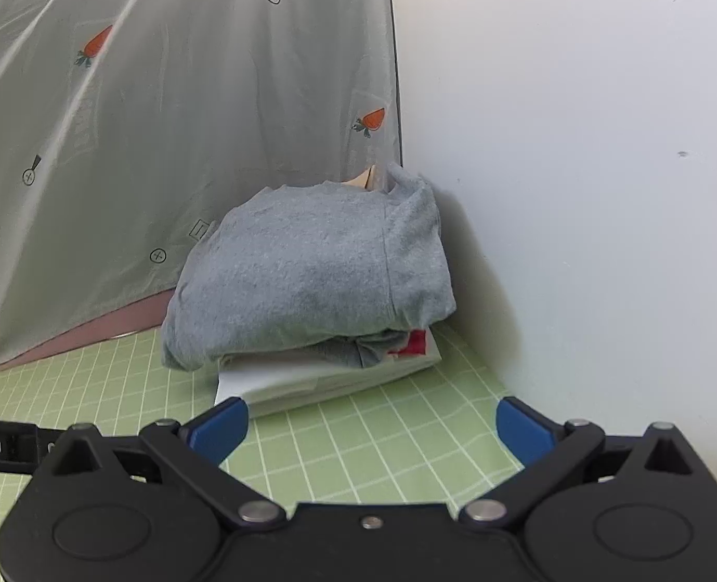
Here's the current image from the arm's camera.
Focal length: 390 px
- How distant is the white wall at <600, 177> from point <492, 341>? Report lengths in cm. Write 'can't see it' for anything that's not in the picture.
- 24.8 centimeters
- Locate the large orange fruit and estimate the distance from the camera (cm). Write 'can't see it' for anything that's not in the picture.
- can't see it
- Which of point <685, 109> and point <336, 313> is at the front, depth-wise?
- Point <685, 109>
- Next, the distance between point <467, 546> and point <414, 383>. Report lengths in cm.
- 45.4 centimeters
